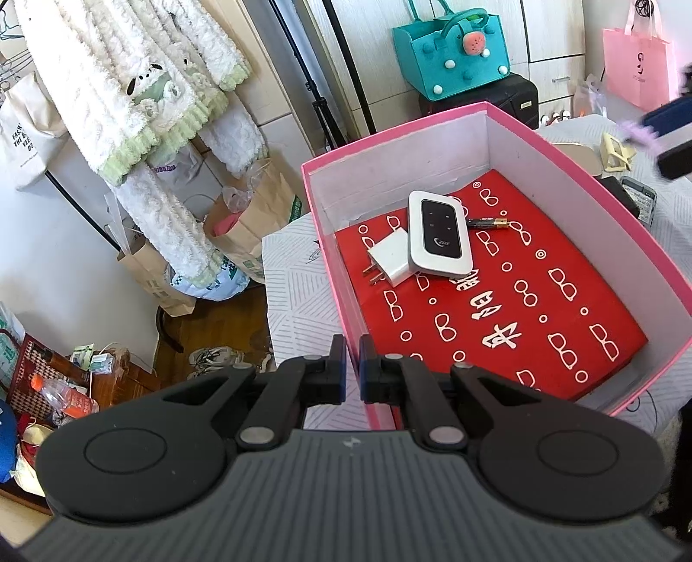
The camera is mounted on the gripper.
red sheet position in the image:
column 498, row 303
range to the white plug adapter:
28.6 cm
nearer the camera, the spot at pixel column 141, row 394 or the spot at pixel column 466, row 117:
The spot at pixel column 466, row 117
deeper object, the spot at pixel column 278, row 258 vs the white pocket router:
The spot at pixel column 278, row 258
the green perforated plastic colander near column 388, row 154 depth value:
Not found
